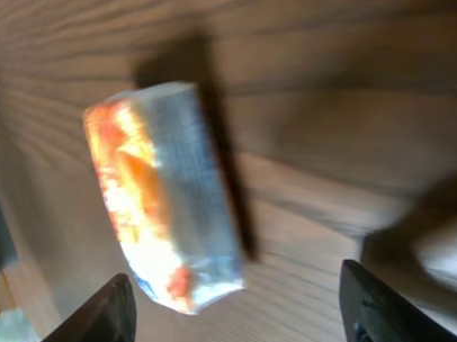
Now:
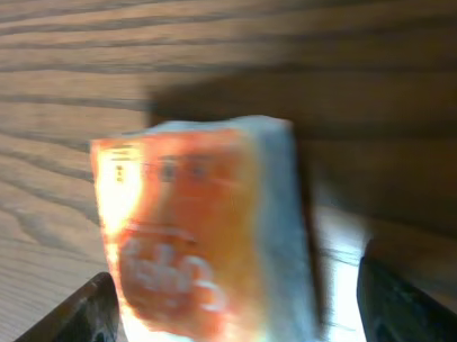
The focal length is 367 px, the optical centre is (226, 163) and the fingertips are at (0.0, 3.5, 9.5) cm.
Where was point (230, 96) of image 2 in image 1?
[173, 65]
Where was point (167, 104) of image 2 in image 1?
[142, 74]
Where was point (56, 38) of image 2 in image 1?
[81, 31]
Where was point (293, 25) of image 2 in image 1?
[196, 3]
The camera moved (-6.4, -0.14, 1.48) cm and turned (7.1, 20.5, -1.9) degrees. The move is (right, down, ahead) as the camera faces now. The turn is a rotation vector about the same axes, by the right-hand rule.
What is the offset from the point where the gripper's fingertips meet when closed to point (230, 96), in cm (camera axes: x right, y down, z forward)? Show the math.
In image 1: (173, 65)
Lens distortion: small
With the camera's turn undone = (173, 65) rotated by (-7.1, -20.5, 1.9) degrees = (32, 100)
Disparity in x = 32 - 230 = -198 px
Pixels from centre = 32 - 226 = -194 px
Depth = (focal length * move right - pixels from centre * move ahead) / disparity = (367 * (-6.4) - (-194) * 1.48) / (-198) = (-2348.8 - (-287.12)) / (-198) = -2061.68 / (-198) = 10.4 cm
Right of the camera = (x - centre x) * depth / focal length = (230 - 226) * 10.4 / 367 = 0.1 cm
Down from the camera = (y - centre y) * depth / focal length = (96 - 163) * 10.4 / 367 = -1.9 cm
From the fingertips = (right, down, depth) - fingertips = (0.1, -1.9, 10.4) - (0.0, 3.5, 9.5) = (0.1, -5.4, 0.9) cm
Between the fingers? no
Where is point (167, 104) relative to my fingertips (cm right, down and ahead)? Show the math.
In image 1: (142, 74)
Lens distortion: small
With the camera's turn undone = (142, 74) rotated by (-7.1, -20.5, 1.9) degrees = (-9, 106)
Disparity in x = -9 - 167 = -176 px
Pixels from centre = -9 - 226 = -235 px
Depth = (focal length * move right - pixels from centre * move ahead) / disparity = (367 * (-6.4) - (-235) * 1.48) / (-176) = (-2348.8 - (-347.8)) / (-176) = -2001 / (-176) = 11.4 cm
Right of the camera = (x - centre x) * depth / focal length = (167 - 226) * 11.4 / 367 = -1.8 cm
Down from the camera = (y - centre y) * depth / focal length = (104 - 163) * 11.4 / 367 = -1.8 cm
From the fingertips = (right, down, depth) - fingertips = (-1.8, -1.8, 11.4) - (0.0, 3.5, 9.5) = (-1.8, -5.3, 1.9) cm
Between the fingers? no
